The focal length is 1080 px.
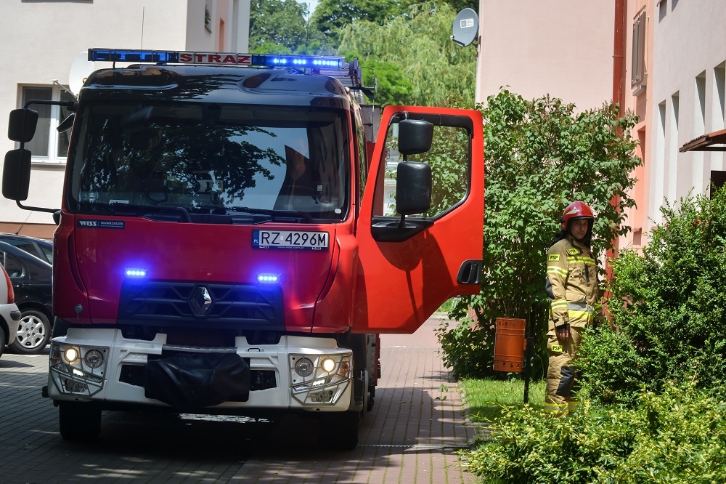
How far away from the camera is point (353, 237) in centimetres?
809

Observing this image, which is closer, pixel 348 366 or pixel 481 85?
pixel 348 366

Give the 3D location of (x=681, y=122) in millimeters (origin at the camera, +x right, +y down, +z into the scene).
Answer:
(4470, -1677, 15195)

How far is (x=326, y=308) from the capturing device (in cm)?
791

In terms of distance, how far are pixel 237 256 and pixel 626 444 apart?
3.24 meters

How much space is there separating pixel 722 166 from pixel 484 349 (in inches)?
145

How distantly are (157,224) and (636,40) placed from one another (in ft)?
46.1

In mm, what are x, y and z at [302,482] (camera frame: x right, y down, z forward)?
(-412, 1630, 7352)

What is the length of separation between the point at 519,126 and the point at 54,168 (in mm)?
13840

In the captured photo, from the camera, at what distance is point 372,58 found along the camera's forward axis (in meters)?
45.1

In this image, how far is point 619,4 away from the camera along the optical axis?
21.8 metres

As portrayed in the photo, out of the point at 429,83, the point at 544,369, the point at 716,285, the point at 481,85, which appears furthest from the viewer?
the point at 429,83

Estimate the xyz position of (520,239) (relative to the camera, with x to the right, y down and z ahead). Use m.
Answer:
(1.88, -0.03, 12.91)

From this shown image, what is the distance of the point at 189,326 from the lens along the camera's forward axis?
7.89m

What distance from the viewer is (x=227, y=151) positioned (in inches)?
324

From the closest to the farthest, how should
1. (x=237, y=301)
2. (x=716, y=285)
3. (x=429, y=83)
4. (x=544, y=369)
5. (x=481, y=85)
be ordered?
(x=716, y=285) → (x=237, y=301) → (x=544, y=369) → (x=481, y=85) → (x=429, y=83)

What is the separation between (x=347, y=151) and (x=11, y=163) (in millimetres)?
2705

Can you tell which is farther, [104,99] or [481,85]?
[481,85]

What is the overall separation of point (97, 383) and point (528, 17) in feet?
61.2

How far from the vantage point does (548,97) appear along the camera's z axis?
1400 centimetres

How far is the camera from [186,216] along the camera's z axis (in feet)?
26.2

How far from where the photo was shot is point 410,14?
4984 centimetres

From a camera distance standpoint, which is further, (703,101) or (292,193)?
(703,101)
